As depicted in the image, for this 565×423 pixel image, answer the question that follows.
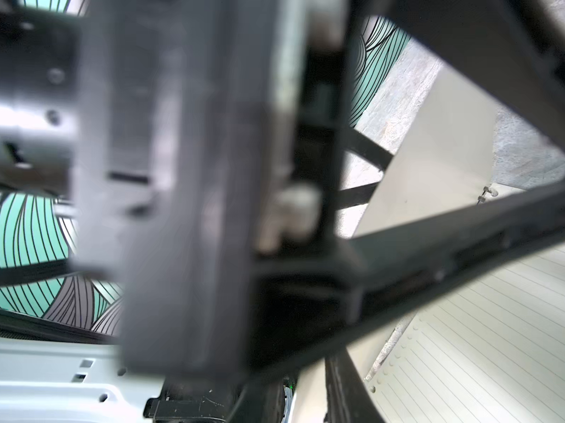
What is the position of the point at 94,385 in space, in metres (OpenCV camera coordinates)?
(-0.156, 0.136, 0.213)

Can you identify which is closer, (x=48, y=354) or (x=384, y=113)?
(x=48, y=354)

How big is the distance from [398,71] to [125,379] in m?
0.594

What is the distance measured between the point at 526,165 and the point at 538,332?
13.5 centimetres

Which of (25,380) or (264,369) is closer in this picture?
(264,369)

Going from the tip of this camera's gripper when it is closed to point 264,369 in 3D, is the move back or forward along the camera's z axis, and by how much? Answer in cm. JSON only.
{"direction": "back", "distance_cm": 4.9}

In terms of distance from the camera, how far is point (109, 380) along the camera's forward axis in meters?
0.218

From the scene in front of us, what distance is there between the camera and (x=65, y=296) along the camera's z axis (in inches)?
18.08

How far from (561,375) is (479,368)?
0.043m

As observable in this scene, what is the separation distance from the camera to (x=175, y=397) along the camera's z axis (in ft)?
0.736

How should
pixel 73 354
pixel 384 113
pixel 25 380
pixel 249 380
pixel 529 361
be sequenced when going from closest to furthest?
1. pixel 249 380
2. pixel 529 361
3. pixel 25 380
4. pixel 73 354
5. pixel 384 113

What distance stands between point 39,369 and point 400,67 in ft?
2.076

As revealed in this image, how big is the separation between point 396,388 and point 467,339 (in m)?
0.073

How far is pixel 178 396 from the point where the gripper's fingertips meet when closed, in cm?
19.7

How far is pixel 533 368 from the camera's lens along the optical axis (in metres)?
0.144

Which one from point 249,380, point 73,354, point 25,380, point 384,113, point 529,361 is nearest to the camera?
point 249,380

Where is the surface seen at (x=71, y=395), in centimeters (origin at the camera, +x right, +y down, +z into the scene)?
(-16.9, 13.8, 20.6)

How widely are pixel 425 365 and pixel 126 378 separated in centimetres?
26.1

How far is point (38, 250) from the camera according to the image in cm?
42.1

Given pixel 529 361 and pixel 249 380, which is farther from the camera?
pixel 529 361

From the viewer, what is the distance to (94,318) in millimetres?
474

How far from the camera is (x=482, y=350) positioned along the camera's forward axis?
168 mm

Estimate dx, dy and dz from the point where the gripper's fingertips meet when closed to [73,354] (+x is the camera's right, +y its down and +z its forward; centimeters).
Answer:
(-19.2, 6.8, 13.1)

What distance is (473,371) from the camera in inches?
6.58

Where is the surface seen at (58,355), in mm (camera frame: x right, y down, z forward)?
(-193, 117, 222)

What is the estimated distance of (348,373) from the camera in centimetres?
7.1

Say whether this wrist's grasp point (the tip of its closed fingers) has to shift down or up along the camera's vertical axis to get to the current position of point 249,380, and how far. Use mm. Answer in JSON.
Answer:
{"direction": "up", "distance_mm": 20}
